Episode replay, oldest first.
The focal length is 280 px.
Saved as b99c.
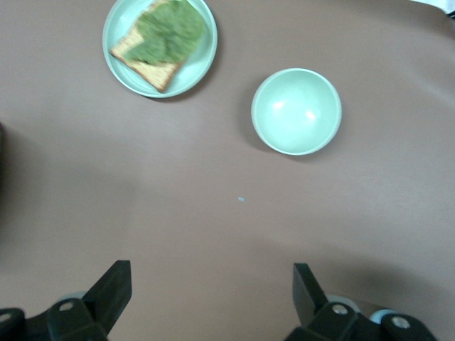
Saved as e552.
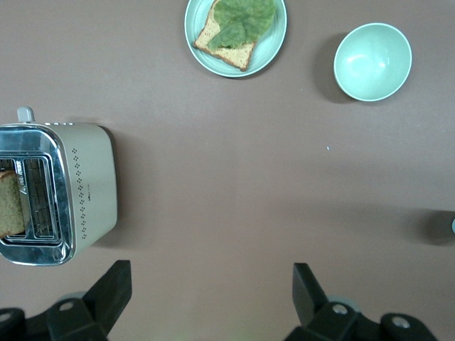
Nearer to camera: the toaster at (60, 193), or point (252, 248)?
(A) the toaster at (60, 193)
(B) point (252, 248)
(A)
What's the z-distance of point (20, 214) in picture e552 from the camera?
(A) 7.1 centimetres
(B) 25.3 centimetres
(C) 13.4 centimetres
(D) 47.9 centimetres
(D)
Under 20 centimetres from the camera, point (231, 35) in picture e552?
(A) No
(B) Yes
(A)
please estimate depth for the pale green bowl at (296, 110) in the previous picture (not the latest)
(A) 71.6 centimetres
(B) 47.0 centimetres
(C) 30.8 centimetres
(B)
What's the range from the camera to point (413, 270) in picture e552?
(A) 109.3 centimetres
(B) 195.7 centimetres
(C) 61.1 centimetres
(C)
